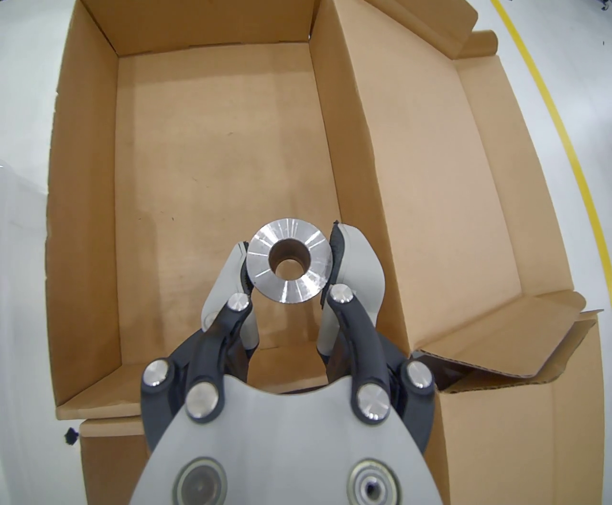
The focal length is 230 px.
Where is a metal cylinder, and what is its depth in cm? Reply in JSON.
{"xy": [298, 241], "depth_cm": 11.1}
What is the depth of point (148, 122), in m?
0.210
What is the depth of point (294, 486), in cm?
4.3
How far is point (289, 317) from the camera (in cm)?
19.5
